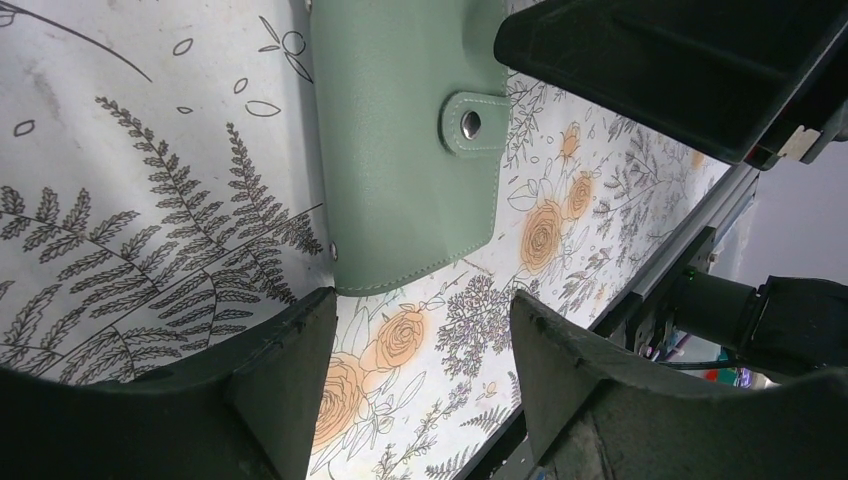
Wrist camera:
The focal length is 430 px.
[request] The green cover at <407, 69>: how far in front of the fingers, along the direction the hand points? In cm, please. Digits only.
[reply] 4.0
